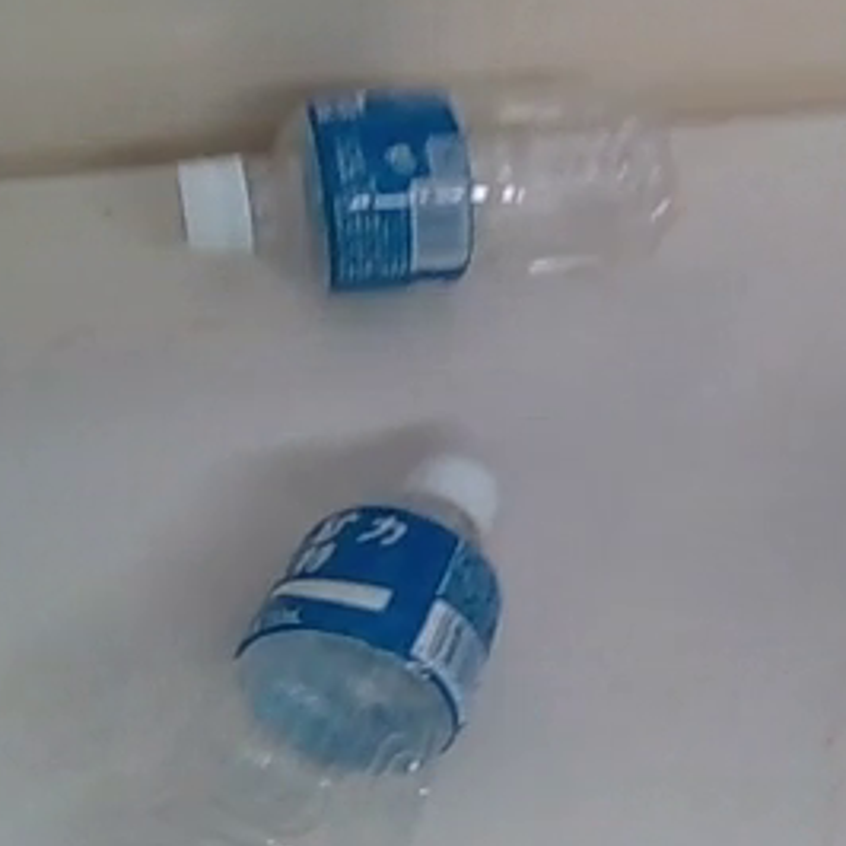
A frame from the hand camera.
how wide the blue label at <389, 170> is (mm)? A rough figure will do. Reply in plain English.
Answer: The physical width of the blue label at <389, 170> comes out to 49 mm.
